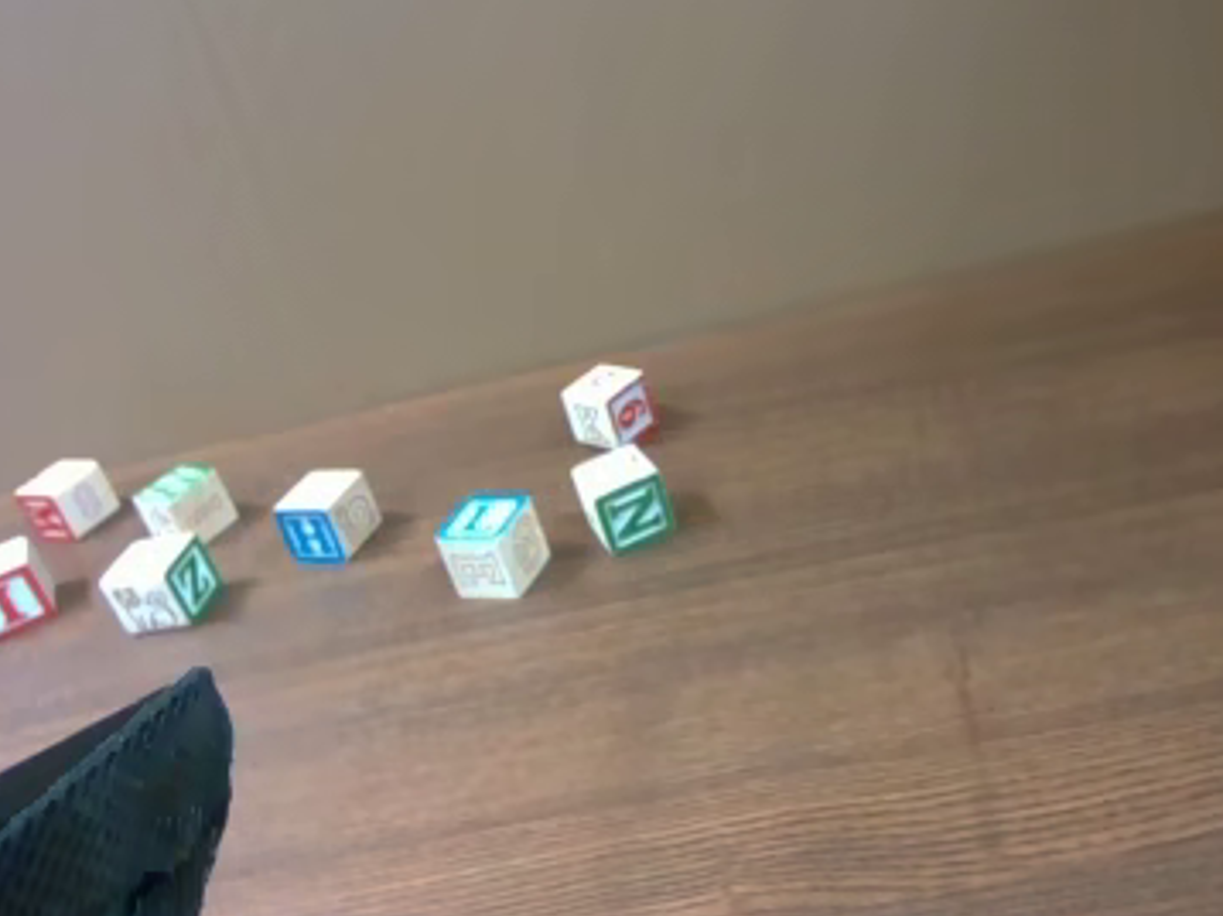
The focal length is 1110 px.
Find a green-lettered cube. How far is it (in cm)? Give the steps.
Pixel: (620, 480)
Edges: (607, 456), (643, 545)
Size in pixels = √((643 - 607)² + (545 - 456)²) = 96 px
Actual size ≈ 3.9 cm
Depth = focal length · actual size / size in pixels = 1110 · 3.9 / 96 = 45.1 cm
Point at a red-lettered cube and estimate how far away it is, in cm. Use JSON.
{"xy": [5, 582], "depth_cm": 49.7}
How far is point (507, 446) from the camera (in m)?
0.561
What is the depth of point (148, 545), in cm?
48.2
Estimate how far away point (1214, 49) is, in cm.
58.8
